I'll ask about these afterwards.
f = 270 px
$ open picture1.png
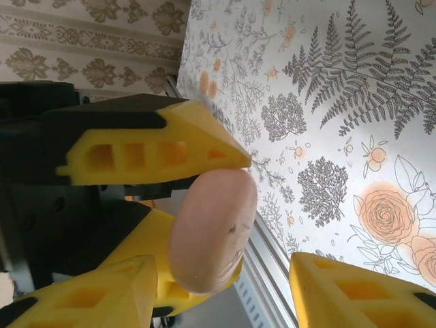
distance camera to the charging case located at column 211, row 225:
82 millimeters
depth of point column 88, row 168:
89 millimeters
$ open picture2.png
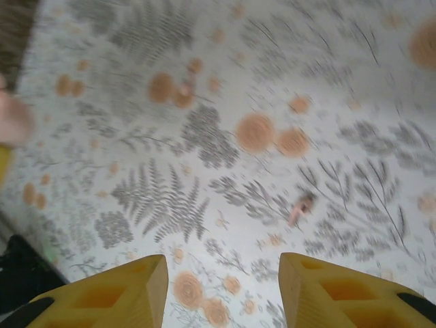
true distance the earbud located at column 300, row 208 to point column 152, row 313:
206 millimeters
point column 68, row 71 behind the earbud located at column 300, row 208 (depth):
188 millimeters
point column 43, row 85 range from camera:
477 millimeters
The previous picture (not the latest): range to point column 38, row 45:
521 millimeters
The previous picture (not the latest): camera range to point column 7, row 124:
92 millimeters
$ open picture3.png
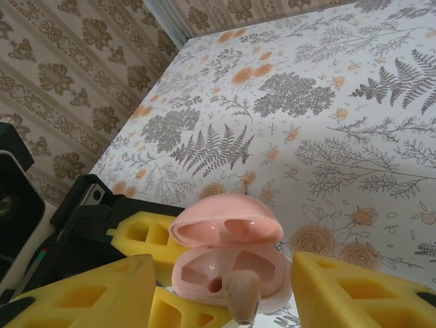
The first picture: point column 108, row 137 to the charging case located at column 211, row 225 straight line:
43 millimeters
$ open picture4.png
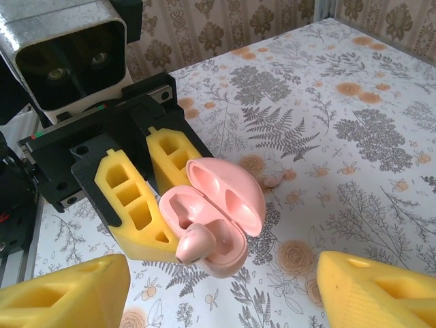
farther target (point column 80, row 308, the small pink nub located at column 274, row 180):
the small pink nub located at column 274, row 180
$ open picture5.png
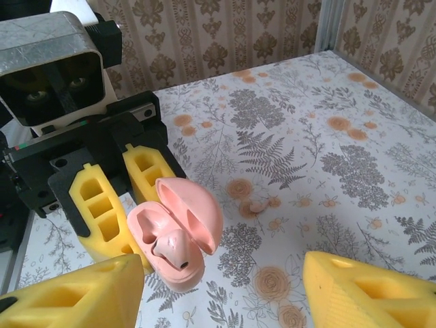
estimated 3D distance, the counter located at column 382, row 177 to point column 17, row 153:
443 millimeters
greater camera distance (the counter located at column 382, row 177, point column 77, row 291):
the counter located at column 382, row 177
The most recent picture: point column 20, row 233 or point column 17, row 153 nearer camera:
point column 17, row 153
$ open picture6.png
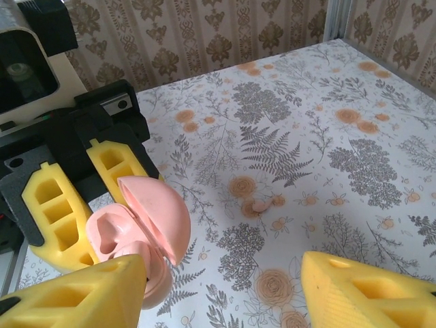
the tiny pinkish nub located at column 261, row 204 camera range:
362 millimeters
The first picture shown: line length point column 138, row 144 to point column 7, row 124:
48 millimeters
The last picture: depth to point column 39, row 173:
125 millimeters
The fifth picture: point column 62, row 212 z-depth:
416 millimeters
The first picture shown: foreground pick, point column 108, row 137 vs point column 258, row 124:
point column 108, row 137
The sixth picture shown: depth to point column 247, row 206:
374 millimeters
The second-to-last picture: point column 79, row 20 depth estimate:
116 millimeters
